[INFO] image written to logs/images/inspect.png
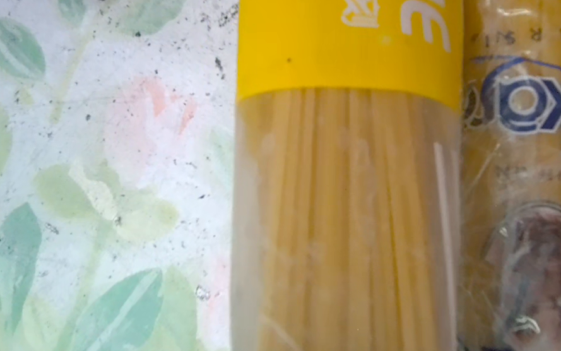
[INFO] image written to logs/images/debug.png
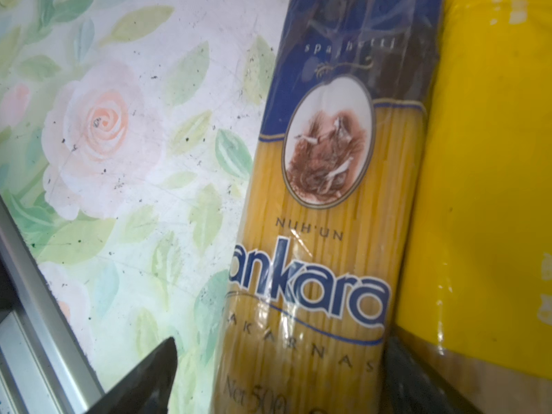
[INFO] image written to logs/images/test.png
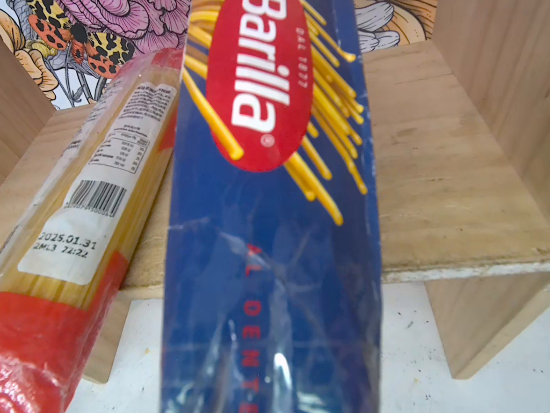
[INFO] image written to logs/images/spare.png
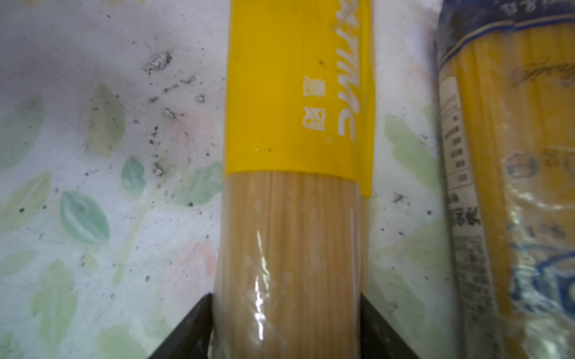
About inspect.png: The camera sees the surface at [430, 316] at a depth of 2.6 inches.
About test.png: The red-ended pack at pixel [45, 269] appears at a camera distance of 5.9 inches.
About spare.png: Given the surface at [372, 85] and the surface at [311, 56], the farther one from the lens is the surface at [372, 85].
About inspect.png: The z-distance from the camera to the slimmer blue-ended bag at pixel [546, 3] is 4.8 inches.
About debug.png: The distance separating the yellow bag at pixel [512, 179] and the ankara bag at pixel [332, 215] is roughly 2.6 inches.
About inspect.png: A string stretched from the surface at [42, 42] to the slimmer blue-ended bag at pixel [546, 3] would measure 8.3 inches.
